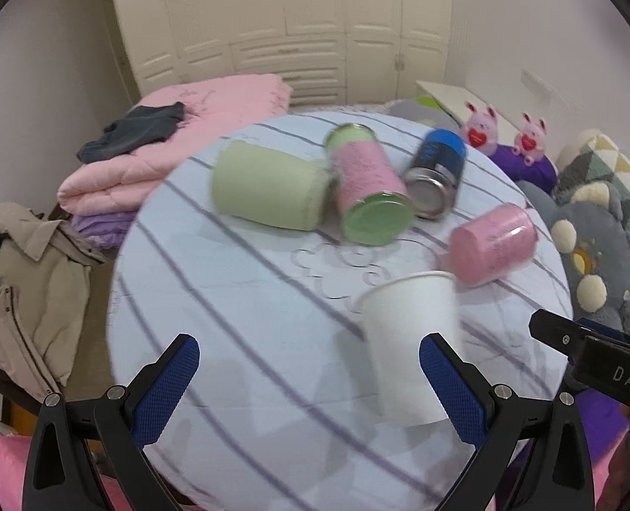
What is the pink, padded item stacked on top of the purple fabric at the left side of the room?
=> It is a folded pink quilt.
how far is it the blue can @ (435,170) to point (402,107)
Reply in plain English.
=> 115.3 cm or so.
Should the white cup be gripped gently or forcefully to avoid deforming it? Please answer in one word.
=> Gently
is the white paper cup @ (410,342) further away than 7 cm from cam
=> yes
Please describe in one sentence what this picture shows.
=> A two-jawed gripper is positioned over a round table with a striped cloth that holds several cups and cans, with bedding, clothing and plush toys around it in a room with white cabinets.
How far back from the lens is the striped cloth @ (237,320)? Reply in plain English.
=> The depth is 20.6 cm.
Find the distance between the pale green cup @ (270,188) and the camera. Reply in plain English.
=> Depth: 22.6 cm.
